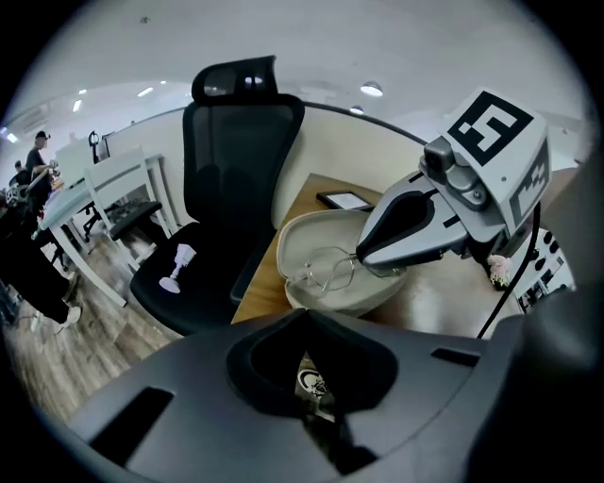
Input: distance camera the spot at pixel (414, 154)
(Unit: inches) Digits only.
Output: 17.3
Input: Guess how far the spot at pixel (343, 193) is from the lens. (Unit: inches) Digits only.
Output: 17.2
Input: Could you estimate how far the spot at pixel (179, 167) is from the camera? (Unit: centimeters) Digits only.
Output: 66.5
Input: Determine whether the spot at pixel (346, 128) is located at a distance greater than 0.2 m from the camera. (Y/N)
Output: Y
